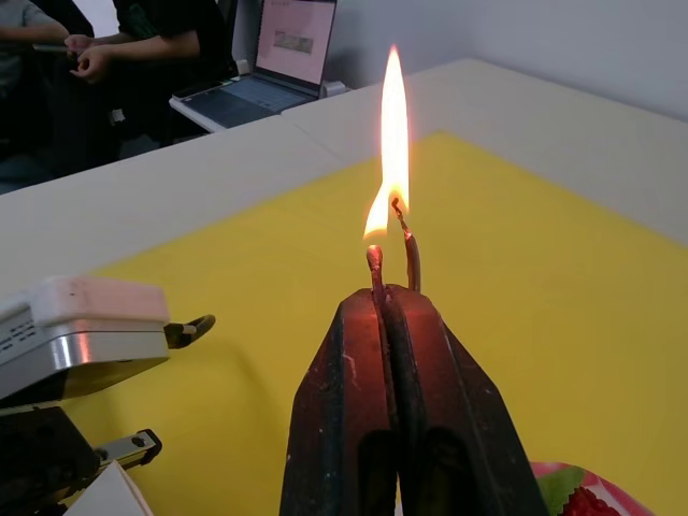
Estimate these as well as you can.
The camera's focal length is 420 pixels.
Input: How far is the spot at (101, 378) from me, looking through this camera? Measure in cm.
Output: About 15.1 centimeters
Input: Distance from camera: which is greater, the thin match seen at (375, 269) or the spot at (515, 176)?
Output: The spot at (515, 176)
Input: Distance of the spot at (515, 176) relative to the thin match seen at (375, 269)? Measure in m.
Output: About 0.361 meters
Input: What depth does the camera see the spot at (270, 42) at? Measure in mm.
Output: About 1132 millimeters
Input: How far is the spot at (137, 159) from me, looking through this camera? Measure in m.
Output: About 0.514 meters
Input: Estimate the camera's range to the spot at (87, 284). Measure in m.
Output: About 0.135 meters
